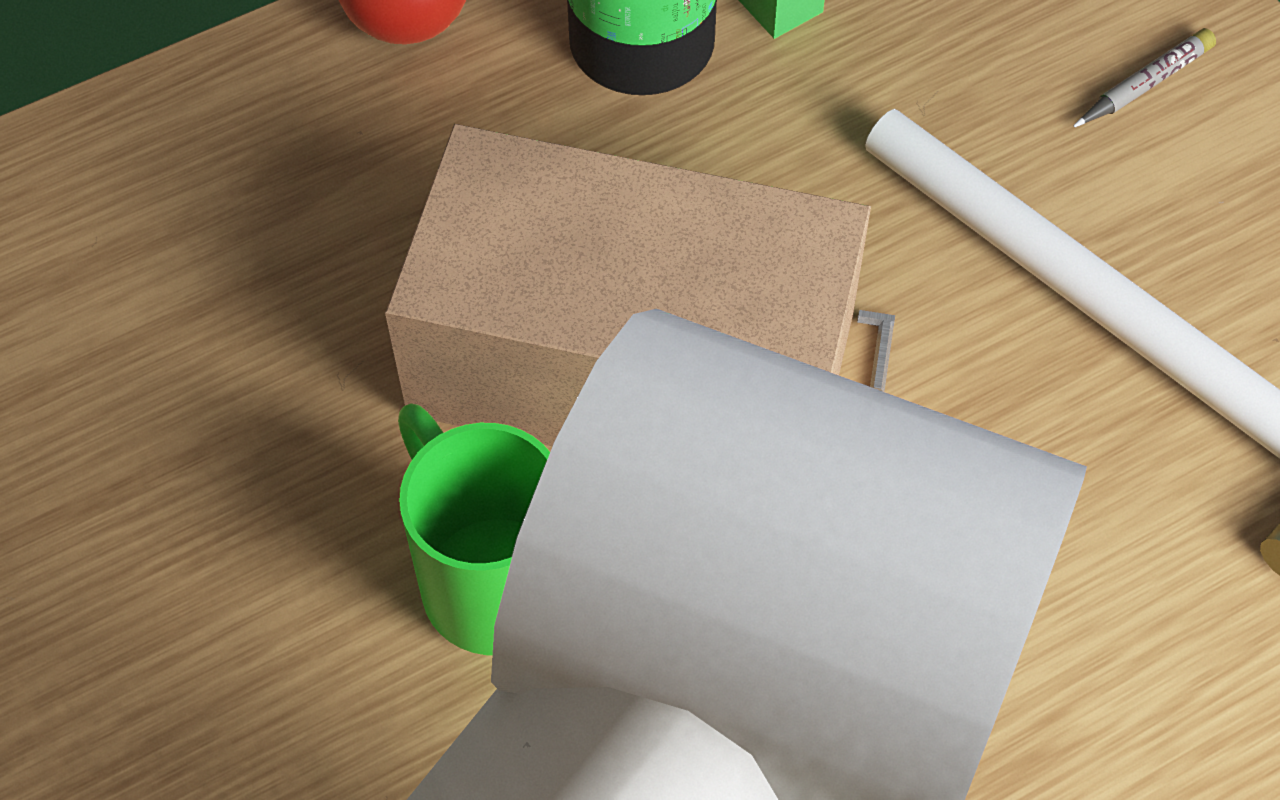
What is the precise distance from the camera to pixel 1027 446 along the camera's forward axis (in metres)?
0.39

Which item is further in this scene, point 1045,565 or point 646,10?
point 646,10

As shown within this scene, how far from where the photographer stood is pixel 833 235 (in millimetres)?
870

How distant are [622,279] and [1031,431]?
21.1 cm

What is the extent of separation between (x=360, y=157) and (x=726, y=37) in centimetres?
20.0

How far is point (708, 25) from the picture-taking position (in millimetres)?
1006

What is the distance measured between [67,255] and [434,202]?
0.697 feet

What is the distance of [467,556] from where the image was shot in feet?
2.92

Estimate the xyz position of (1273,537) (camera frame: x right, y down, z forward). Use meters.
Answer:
(0.277, 0.060, 0.875)

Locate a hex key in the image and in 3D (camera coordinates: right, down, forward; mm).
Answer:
[881, 345], at (114, -26, 942)

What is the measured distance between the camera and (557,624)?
14.46 inches

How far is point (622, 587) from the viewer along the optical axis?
1.183ft

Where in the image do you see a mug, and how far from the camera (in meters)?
(465,517), 0.890 meters

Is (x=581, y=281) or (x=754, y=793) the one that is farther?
(x=581, y=281)

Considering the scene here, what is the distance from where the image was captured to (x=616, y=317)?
85.0 cm

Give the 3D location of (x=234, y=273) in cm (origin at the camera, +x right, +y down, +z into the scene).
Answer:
(-19.7, -6.1, 97.0)

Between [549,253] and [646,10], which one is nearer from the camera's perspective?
[549,253]

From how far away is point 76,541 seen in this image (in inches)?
35.42

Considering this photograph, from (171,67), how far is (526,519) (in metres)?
0.73
